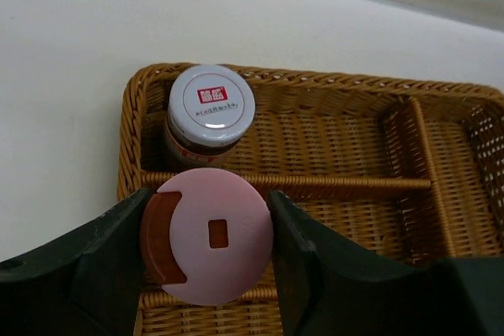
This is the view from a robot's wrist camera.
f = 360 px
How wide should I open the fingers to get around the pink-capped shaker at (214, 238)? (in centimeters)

It's about 4.5cm across.

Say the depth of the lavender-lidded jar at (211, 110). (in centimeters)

I'd estimate 25.2cm.

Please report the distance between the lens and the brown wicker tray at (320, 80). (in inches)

Estimated at 13.2in.

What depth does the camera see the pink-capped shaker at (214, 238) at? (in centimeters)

It's about 12.4cm away.

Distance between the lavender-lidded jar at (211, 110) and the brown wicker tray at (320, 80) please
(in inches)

Best guess: 5.3in.

